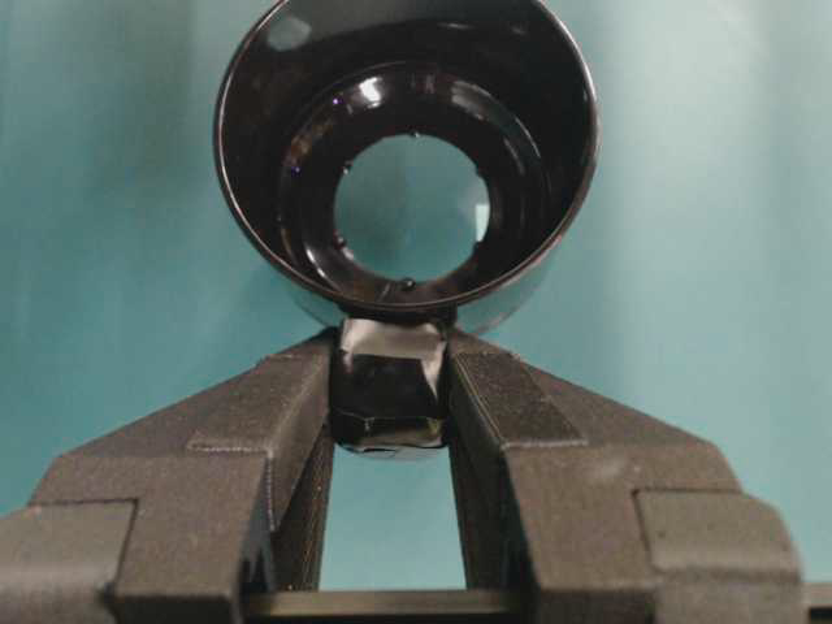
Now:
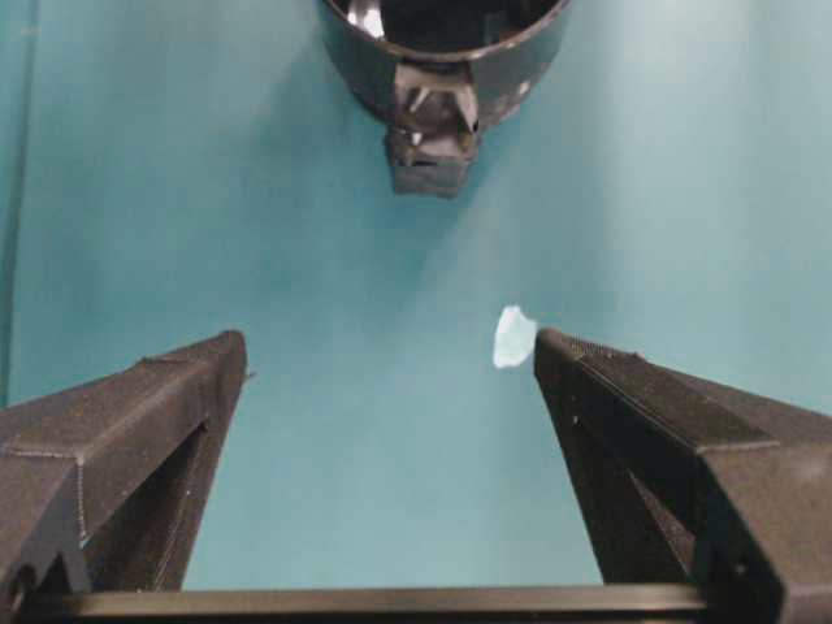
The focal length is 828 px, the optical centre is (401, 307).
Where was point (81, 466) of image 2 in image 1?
on the gripper
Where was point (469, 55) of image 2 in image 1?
[440, 303]
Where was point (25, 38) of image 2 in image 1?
out of view
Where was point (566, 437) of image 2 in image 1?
on the gripper
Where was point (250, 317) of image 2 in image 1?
hidden
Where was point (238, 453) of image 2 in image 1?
out of view
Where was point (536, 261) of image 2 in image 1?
hidden
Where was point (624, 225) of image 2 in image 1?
hidden
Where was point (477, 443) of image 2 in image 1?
out of view
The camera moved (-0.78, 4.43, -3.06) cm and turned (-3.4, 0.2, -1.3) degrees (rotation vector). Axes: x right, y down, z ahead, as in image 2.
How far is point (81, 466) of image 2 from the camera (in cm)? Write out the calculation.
Same point in image 1: it moves with the camera, so can't triangulate
Depth by eye ≈ 9.2 cm
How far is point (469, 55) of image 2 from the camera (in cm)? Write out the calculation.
Same point in image 1: (440, 303)
Lens distortion: small
Corrected for the turn = (440, 303) rotated by (3.4, -0.2, 1.3) degrees = (438, 255)
Parallax in y = 255 − 55 = 200 px
Pixels from centre = 255 − 307 = -52 px
Depth = (focal length × move down − pixels from centre × move ahead) / parallax = (828 × 4.43 − (-52) × (-3.06)) / 200 = (3668.04 − 159.12) / 200 = 3508.92 / 200 = 17.5 cm
